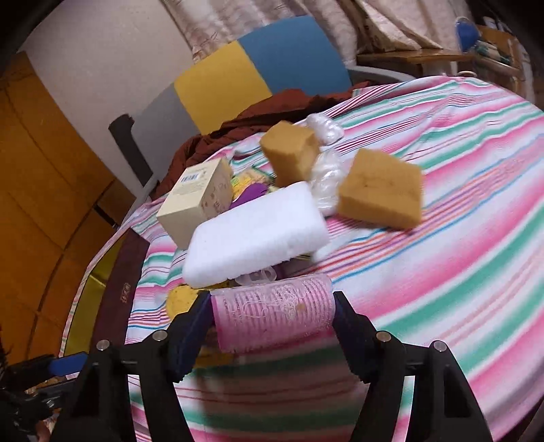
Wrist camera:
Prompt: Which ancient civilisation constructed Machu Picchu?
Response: Machu Picchu was constructed by the Inca civilisation.

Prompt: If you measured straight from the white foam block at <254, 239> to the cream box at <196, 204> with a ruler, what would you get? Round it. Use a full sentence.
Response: Measured in 3D, the distance from the white foam block at <254, 239> to the cream box at <196, 204> is 8 cm.

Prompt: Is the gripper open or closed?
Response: The gripper is partly open, with its fingers on either side of an object.

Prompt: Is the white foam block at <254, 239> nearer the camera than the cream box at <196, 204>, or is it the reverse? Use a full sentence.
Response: Looking at the white foam block at <254, 239> and the cream box at <196, 204>, what sits nearer the lens is the white foam block.

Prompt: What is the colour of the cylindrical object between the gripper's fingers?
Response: Pale pink

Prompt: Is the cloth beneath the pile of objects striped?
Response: Yes, the cloth beneath the objects has a striped pattern.

